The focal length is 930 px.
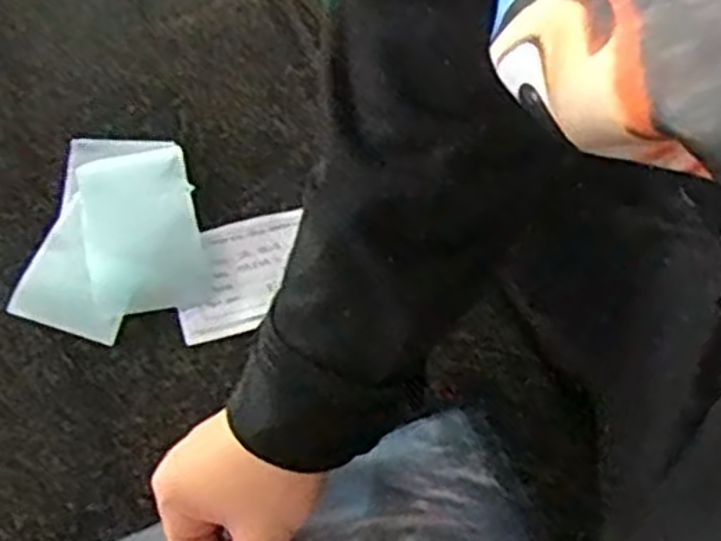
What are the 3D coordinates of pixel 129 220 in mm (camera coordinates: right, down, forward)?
(-124, -27, 505)

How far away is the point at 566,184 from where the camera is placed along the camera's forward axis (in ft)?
1.033

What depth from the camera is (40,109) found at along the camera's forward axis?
544 millimetres

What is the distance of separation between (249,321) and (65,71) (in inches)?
7.94

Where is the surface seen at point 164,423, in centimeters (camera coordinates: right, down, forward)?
(-9.5, 7.4, 44.9)

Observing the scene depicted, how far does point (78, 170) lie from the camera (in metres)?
0.522

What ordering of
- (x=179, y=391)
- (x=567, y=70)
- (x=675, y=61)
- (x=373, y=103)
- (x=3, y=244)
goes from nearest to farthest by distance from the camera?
(x=675, y=61) → (x=567, y=70) → (x=373, y=103) → (x=179, y=391) → (x=3, y=244)

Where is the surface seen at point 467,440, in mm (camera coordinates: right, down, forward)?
(51, 80, 439)

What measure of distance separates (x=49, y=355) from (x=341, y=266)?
0.679ft

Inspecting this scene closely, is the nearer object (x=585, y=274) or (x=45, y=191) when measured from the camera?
(x=585, y=274)

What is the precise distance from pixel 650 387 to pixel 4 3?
17.96 inches

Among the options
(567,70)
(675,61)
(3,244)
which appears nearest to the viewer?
(675,61)

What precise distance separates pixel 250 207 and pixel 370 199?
21.9 centimetres

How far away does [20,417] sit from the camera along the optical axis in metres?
0.443

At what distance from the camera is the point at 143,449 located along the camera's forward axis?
44.1 cm

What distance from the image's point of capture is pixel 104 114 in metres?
0.546

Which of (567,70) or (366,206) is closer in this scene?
(567,70)

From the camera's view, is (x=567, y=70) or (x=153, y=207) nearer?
(x=567, y=70)

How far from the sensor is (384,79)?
0.311m

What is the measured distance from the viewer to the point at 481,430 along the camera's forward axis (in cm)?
44.0

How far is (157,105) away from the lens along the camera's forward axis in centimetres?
55.7

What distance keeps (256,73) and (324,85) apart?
4.4 cm

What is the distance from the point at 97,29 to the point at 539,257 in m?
0.364
